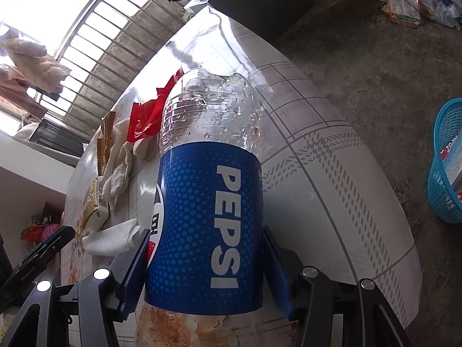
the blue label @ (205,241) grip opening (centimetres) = 5.2
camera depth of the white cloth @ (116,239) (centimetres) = 23.8
